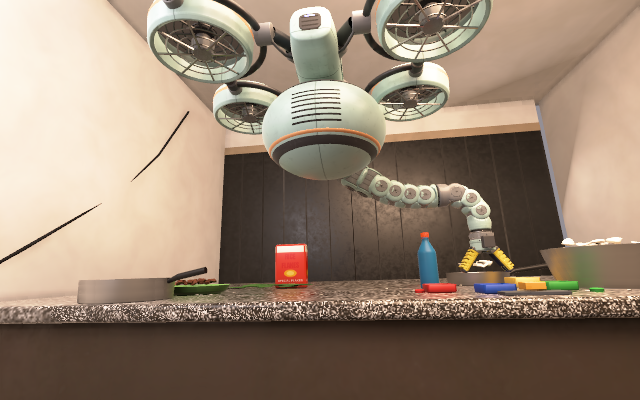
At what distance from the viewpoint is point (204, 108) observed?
9.269ft

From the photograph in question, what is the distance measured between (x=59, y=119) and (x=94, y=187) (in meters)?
0.354

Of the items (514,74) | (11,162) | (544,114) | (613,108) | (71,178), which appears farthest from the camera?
(544,114)

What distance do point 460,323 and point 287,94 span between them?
71.7 centimetres

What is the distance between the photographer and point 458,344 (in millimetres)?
771

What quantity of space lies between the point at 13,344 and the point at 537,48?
3226 millimetres

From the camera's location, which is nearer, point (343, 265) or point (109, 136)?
point (109, 136)

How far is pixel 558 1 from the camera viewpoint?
1.838 m

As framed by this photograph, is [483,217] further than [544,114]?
No

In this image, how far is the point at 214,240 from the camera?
287.1 cm

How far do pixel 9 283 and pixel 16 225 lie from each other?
22.4 cm

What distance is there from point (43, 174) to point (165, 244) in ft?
3.025

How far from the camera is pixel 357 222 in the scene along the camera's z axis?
9.378ft

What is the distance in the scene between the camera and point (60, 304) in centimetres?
93.7

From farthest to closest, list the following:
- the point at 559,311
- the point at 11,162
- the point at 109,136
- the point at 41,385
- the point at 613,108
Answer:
the point at 613,108
the point at 109,136
the point at 11,162
the point at 41,385
the point at 559,311

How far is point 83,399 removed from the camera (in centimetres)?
86.2

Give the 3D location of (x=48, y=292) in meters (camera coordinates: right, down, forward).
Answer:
(-1.179, 0.402, 1.327)

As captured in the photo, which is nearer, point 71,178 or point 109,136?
point 71,178

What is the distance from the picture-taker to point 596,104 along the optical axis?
7.395 ft

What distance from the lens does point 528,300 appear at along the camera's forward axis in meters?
0.739

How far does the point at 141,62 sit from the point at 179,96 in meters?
0.432

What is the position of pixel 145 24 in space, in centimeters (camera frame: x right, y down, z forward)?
(-109.6, -110.2, 192.0)

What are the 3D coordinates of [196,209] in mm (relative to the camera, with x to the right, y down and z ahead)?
(-1044, 80, 2583)
